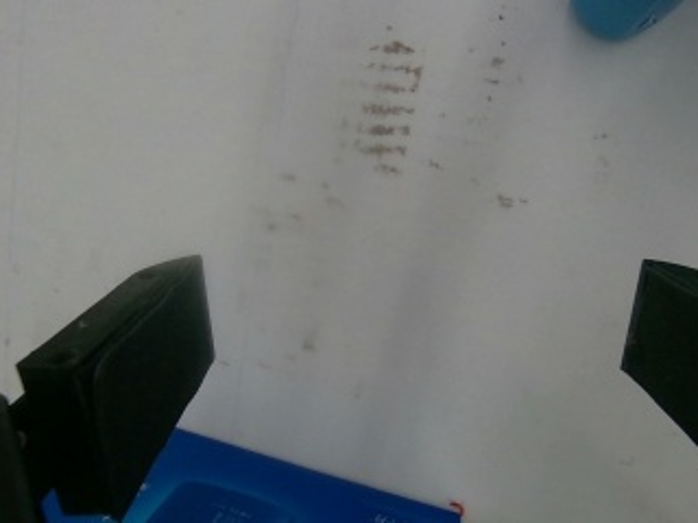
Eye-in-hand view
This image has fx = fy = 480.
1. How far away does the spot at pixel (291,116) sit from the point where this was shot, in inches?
11.0 in
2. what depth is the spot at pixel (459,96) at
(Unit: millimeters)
257 mm
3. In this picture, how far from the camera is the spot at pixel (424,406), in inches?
11.1 in
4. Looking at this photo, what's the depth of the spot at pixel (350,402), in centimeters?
29.2 cm
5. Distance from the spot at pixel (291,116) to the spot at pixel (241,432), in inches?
8.0 in
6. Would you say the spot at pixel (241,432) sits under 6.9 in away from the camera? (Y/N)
N
